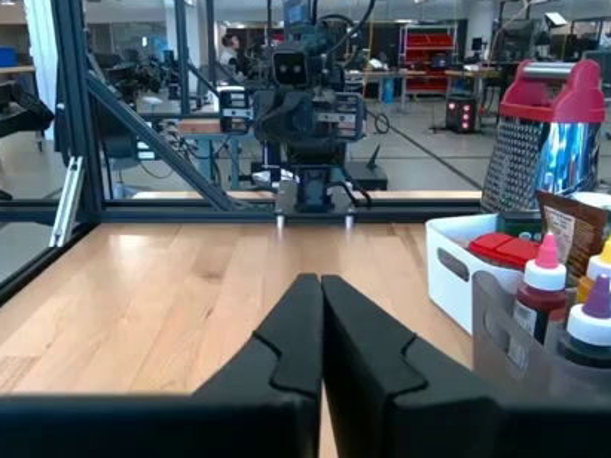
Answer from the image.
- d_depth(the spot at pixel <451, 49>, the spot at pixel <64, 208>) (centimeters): 421.2
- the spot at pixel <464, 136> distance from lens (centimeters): 494.1
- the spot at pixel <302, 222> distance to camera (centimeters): 76.5
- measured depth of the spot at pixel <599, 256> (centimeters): 38.4
